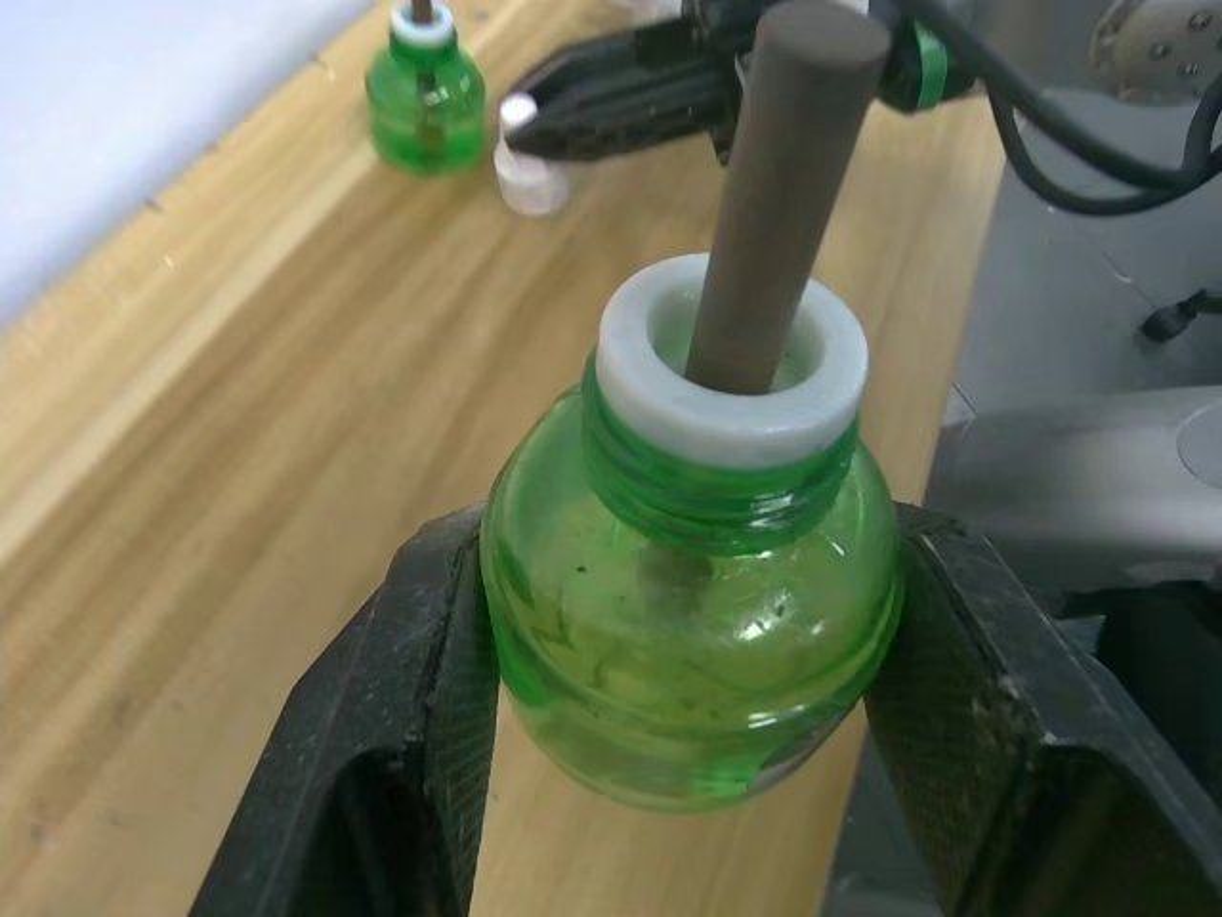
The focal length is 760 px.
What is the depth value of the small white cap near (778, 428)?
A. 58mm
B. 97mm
A.
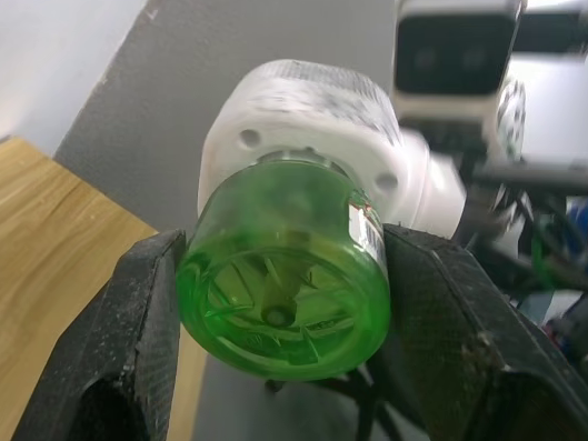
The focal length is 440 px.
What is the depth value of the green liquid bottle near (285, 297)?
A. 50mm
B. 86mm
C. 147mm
B.
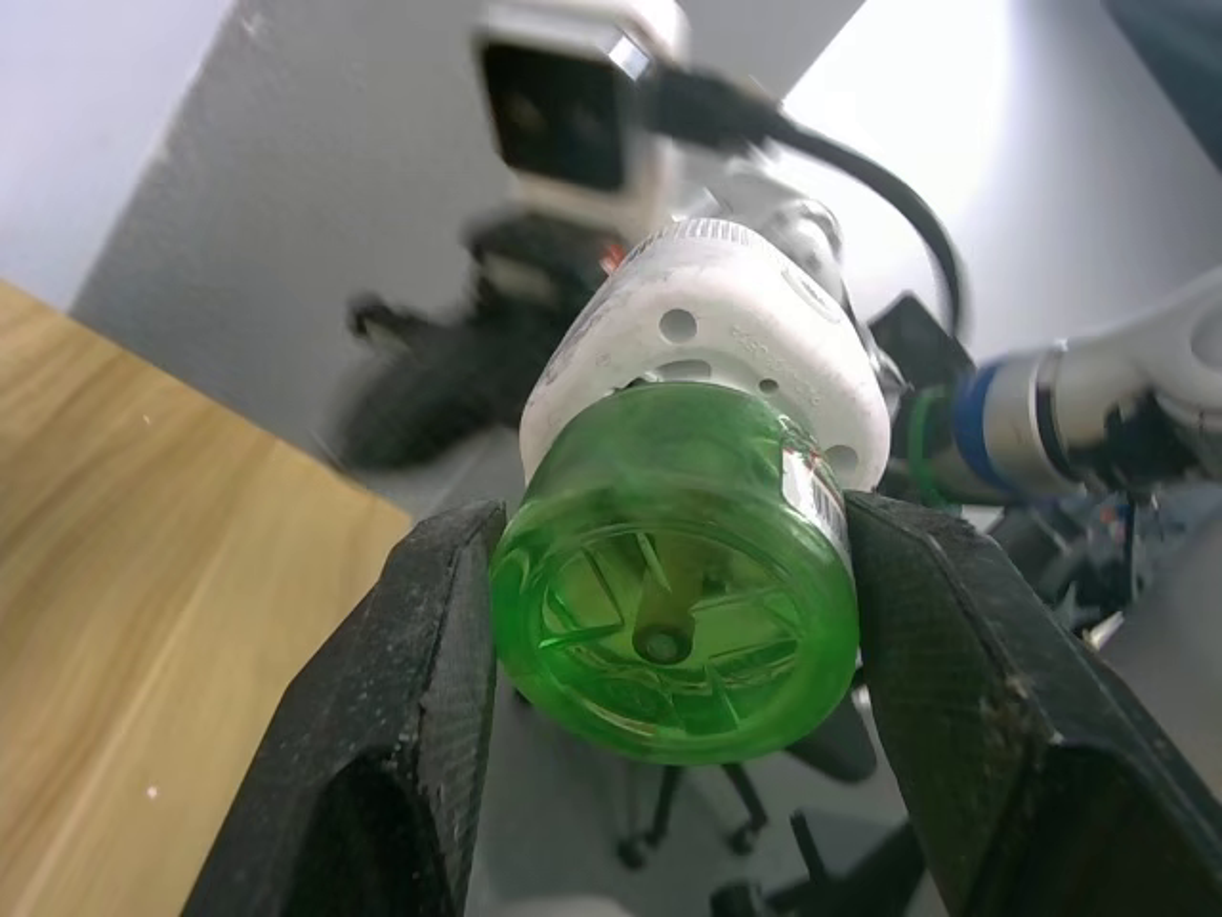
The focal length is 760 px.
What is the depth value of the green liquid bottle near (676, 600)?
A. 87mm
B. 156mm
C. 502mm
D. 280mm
A.
